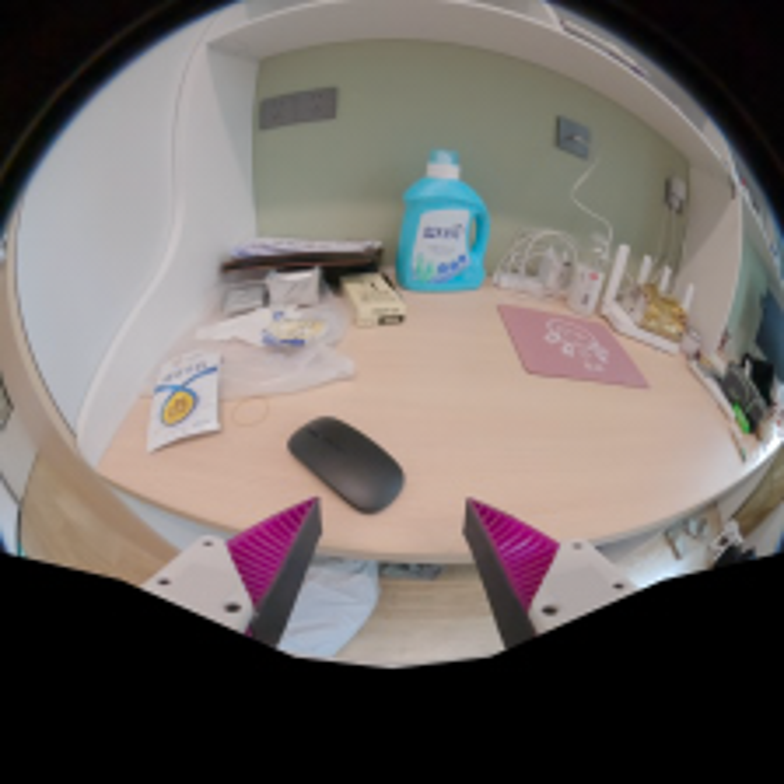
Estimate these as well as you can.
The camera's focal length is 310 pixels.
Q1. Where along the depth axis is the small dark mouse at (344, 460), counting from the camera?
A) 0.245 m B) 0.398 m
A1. A) 0.245 m

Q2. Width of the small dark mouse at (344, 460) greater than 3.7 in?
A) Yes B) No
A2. B) No

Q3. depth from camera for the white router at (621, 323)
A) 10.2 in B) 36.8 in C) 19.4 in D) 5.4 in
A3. C) 19.4 in

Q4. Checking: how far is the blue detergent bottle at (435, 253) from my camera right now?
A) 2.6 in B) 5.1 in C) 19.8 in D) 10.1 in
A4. C) 19.8 in

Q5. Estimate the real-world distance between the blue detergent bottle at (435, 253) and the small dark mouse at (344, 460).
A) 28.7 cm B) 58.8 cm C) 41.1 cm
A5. C) 41.1 cm

